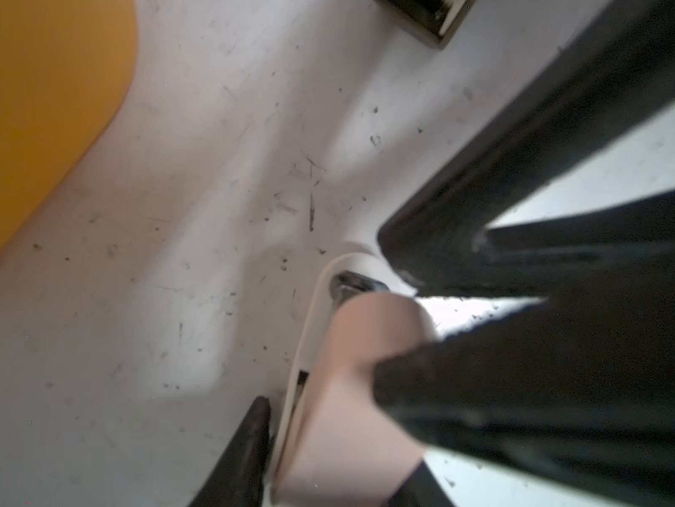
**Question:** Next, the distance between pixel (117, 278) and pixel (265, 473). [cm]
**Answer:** 7.4

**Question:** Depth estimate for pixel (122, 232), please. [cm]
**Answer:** 9.0

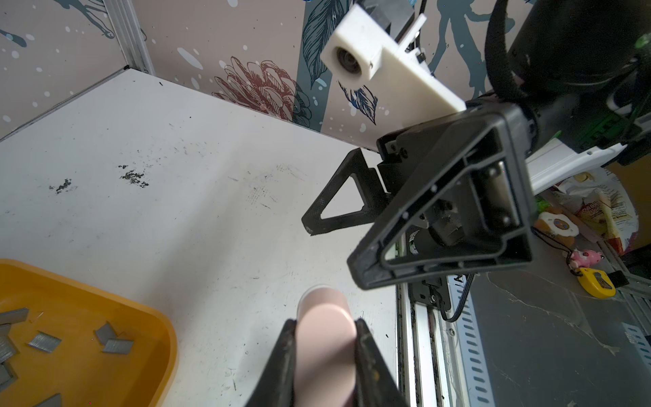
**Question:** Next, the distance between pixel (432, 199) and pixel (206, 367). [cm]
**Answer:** 32.1

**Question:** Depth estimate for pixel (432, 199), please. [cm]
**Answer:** 9.5

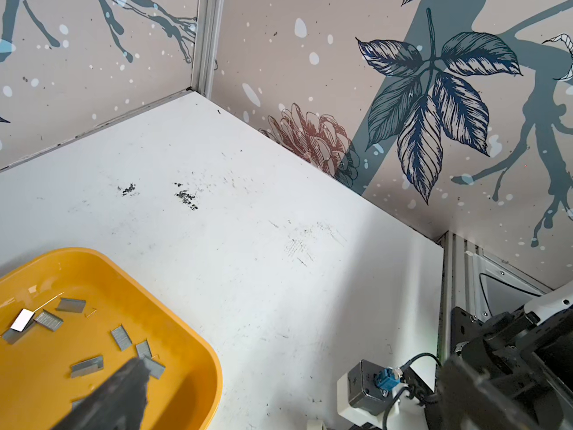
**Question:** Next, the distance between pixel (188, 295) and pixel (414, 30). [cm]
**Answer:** 55.6

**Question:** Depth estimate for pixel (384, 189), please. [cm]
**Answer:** 72.7

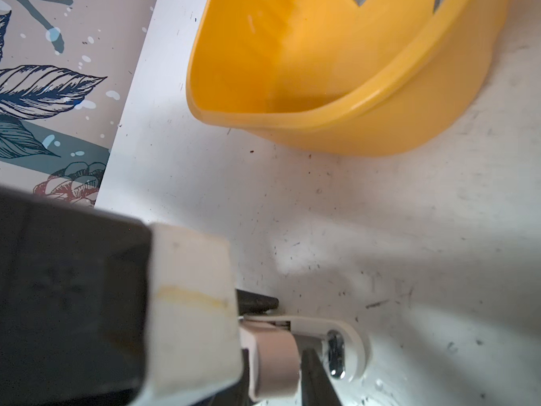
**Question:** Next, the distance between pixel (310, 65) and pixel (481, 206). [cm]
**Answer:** 13.6

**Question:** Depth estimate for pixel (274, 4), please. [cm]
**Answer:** 19.8

